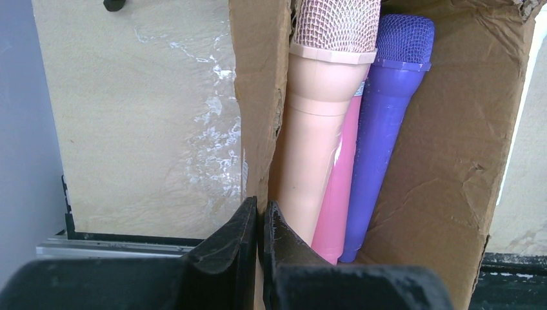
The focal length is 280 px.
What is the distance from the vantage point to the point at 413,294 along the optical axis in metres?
0.031

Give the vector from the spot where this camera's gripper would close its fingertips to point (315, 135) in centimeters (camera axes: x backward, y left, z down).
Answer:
(-1.0, -2.9, -3.6)

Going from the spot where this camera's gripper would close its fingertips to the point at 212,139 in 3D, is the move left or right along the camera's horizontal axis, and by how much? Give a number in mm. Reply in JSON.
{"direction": "left", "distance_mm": 64}

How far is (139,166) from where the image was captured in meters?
0.323

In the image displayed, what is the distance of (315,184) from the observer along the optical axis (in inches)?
6.86

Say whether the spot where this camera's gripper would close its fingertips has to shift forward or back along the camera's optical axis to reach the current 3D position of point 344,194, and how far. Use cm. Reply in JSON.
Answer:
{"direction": "forward", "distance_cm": 7.4}

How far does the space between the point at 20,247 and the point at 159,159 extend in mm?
195

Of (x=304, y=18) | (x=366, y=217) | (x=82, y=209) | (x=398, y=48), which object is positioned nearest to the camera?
(x=304, y=18)

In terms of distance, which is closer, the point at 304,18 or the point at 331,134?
the point at 304,18

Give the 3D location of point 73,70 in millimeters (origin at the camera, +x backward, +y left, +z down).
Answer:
(-295, 219, -92)

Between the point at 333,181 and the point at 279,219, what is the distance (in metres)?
0.115

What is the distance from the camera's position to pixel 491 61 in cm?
18.6

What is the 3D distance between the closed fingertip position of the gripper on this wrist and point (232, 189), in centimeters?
18.4

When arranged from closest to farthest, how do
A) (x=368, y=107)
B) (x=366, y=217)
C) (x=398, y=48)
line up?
(x=398, y=48) < (x=368, y=107) < (x=366, y=217)

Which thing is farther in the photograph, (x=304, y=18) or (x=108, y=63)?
(x=108, y=63)

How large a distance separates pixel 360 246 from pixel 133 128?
0.272 m

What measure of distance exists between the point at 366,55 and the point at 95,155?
31.7cm

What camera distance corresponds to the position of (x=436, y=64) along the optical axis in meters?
0.215

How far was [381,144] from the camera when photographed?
0.742ft

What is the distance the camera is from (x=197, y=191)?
0.328 m

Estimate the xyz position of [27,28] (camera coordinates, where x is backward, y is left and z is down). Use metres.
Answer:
(-0.286, 0.259, -0.132)

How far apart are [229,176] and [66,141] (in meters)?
0.193

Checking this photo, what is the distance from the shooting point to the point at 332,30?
13.5cm

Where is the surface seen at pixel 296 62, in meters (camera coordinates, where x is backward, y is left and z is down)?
(-0.141, -0.010, -0.047)

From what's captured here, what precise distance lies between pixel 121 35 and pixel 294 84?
0.768 feet

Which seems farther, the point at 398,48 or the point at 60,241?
the point at 60,241

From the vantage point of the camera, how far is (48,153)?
32.4cm
